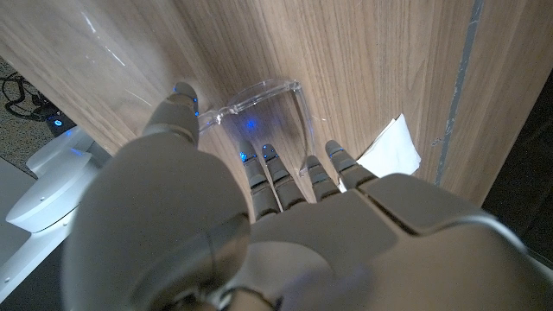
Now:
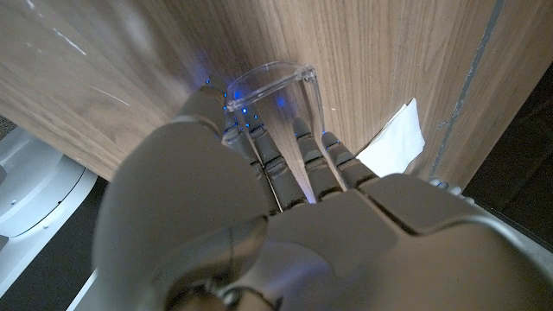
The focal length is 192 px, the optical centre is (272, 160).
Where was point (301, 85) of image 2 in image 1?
[293, 97]
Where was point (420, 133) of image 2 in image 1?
[414, 148]
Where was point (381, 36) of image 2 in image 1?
[362, 58]
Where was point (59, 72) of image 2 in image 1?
[104, 78]
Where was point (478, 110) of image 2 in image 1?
[472, 129]
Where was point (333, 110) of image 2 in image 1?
[323, 120]
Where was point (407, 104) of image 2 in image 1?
[396, 119]
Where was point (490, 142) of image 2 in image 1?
[495, 165]
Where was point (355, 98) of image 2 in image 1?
[344, 111]
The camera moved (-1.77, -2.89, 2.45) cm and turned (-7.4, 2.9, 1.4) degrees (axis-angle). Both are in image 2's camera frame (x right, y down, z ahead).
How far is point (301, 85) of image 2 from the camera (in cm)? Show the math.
In image 1: (293, 97)
Lens distortion: small, but non-square pixels can throw off triangulation
Estimated depth ~ 19.2 cm
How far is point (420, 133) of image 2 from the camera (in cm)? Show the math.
In image 1: (414, 148)
Lens distortion: small
With the camera's turn undone = (414, 148) rotated by (7.4, -2.9, -1.4) degrees = (401, 120)
Parallax in x = 401 - 420 = -19 px
Pixels from centre = 401 - 272 = 129 px
Depth = (focal length * move right - pixels from centre * move ahead) / parallax = (192 * (-1.77) - 129 * 2.45) / (-19) = (-339.84 - 316.05) / (-19) = -655.89 / (-19) = 34.5 cm
